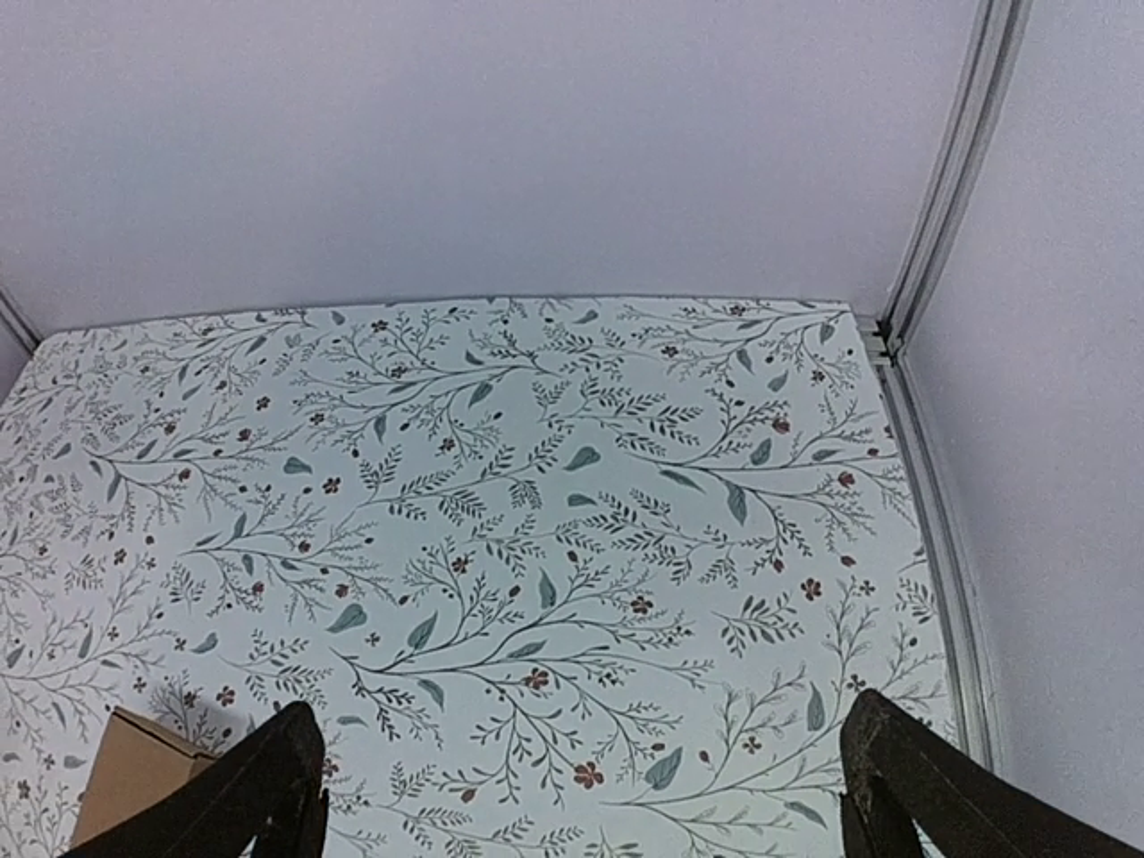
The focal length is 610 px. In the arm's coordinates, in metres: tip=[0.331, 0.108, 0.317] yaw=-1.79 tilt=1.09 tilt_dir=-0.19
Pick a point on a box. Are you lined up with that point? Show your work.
Box: at (145, 760)
Going straight down, the gripper lands at: (610, 802)
Error right in the image ≈ -0.315 m
Error up in the image ≈ -0.010 m (measured parallel to the ground, though from here the point appears above the landing spot)
Image right, in the arm's axes = (cos(yaw), sin(yaw)) = (cos(-1.79), sin(-1.79)) = (-0.217, -0.976)
Image up, in the arm's axes = (-sin(yaw), cos(yaw)) = (0.976, -0.217)
Move = error right × image right + error up × image up = -0.315 × (-0.217, -0.976) + (-0.010) × (0.976, -0.217) = (0.059, 0.310) m
Target = tip + move = (0.331, 0.108) + (0.059, 0.310) = (0.390, 0.418) m
Distance to move = √(0.059² + 0.310²) = 0.316 m
Lined up (within 0.02 m)? 0.316 ≥ 0.02, so no
